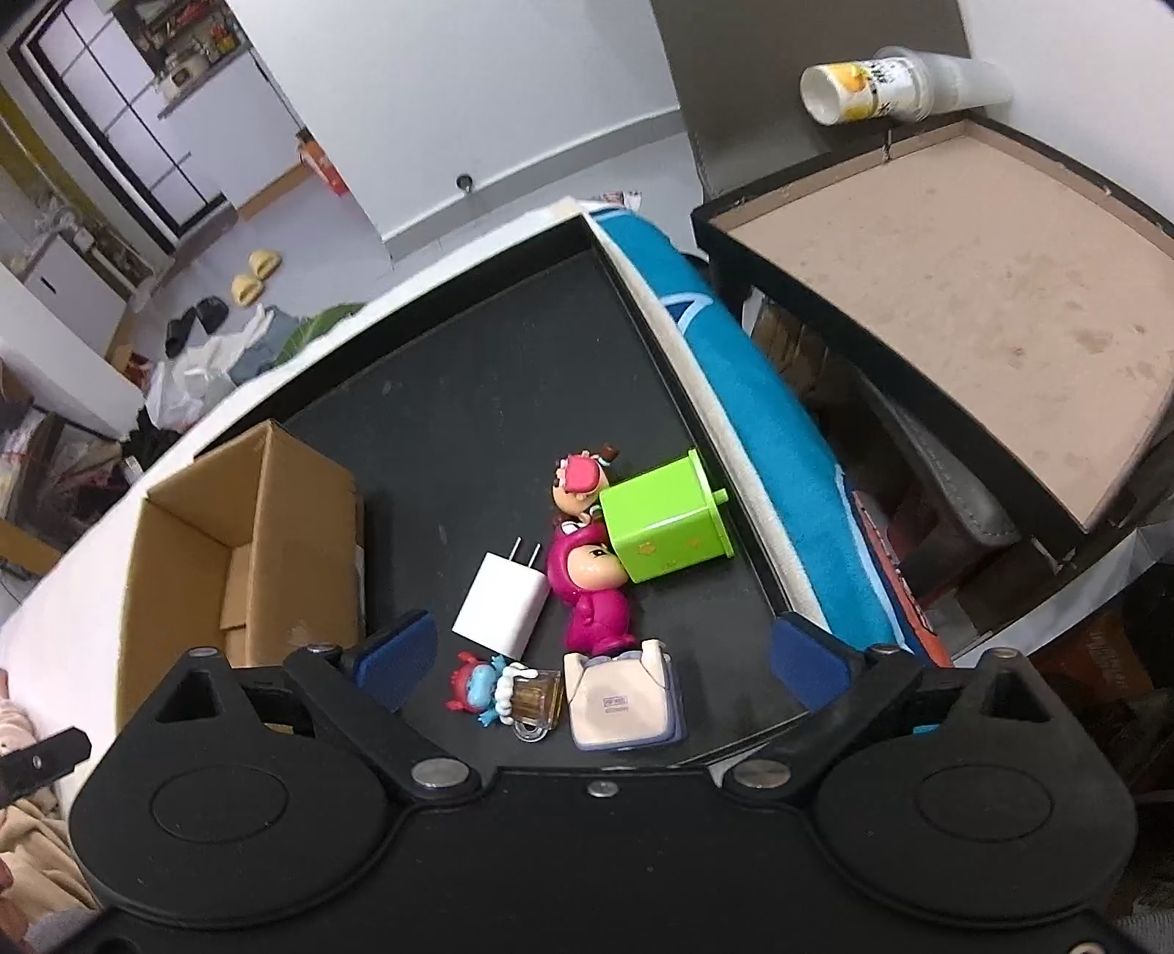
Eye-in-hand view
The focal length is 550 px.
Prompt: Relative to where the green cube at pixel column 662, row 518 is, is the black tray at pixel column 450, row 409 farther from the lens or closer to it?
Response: farther

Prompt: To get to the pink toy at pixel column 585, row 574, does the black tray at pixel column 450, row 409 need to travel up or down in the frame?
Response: down

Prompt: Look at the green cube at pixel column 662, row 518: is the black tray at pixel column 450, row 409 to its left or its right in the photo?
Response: left

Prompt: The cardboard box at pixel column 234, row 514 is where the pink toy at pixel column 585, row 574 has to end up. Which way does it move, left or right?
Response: left

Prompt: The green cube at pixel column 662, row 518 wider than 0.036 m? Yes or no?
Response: Yes.

